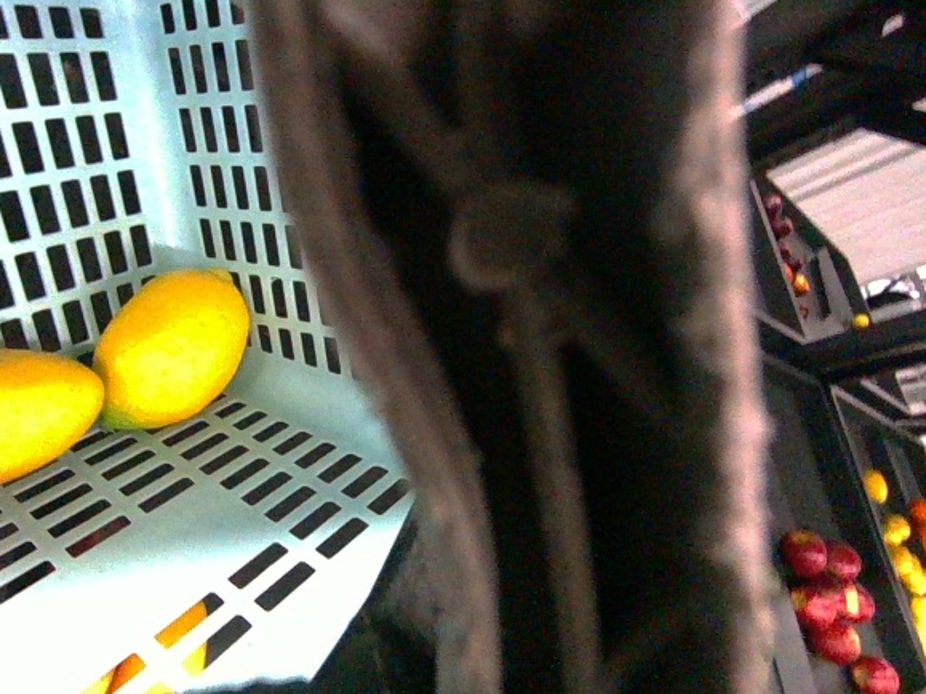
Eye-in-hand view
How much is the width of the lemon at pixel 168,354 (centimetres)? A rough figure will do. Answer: 7 centimeters or so.
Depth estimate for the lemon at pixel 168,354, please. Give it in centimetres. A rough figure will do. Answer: About 28 centimeters.
